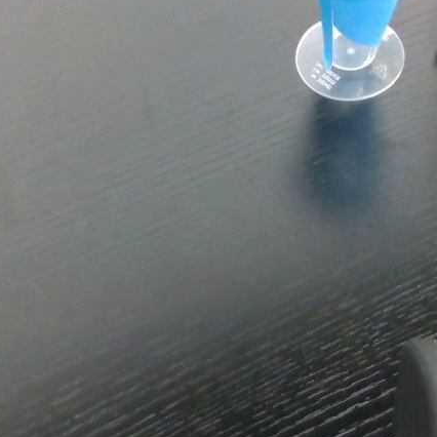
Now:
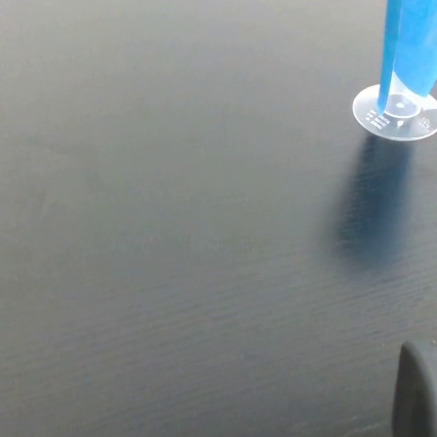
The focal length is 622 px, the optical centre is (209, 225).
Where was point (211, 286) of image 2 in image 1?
[150, 343]
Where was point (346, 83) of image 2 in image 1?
[287, 22]
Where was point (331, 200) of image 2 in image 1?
[277, 202]
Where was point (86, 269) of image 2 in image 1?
[12, 341]
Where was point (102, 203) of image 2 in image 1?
[19, 247]
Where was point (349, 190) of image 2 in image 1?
[297, 183]
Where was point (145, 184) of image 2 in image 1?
[65, 212]
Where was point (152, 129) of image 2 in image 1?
[66, 131]
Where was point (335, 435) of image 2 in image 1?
out of view
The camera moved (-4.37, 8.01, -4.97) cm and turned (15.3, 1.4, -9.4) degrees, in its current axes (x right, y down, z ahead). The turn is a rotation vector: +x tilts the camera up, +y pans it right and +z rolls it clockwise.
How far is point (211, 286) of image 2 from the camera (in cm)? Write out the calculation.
Match in image 1: (150, 343)
Lens distortion: small
Without the rotation = (150, 343) rotated by (-15.3, -1.4, 9.4) degrees = (94, 515)
Disparity in y = 515 - 286 = 229 px
Pixels from centre = 515 - 225 = 290 px
Depth = (focal length × move down - pixels from centre × move ahead) / disparity = (622 × 8.01 - 290 × (-4.97)) / 229 = (4982.22 - (-1441.3)) / 229 = 6423.52 / 229 = 28.1 cm
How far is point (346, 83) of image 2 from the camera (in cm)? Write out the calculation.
Match in image 1: (287, 22)
Lens distortion: small
Without the rotation = (287, 22) rotated by (-15.3, -1.4, 9.4) degrees = (286, 208)
Disparity in y = 208 - 83 = 125 px
Pixels from centre = 208 - 225 = -17 px
Depth = (focal length × move down - pixels from centre × move ahead) / disparity = (622 × 8.01 - (-17) × (-4.97)) / 125 = (4982.22 - 84.49) / 125 = 4897.73 / 125 = 39.2 cm
